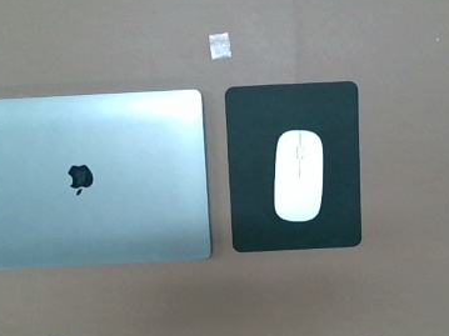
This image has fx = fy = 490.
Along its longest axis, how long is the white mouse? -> 114 mm
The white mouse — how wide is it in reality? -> 59 mm
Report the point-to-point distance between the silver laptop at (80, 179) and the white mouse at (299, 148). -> 273 mm
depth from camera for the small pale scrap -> 588 mm
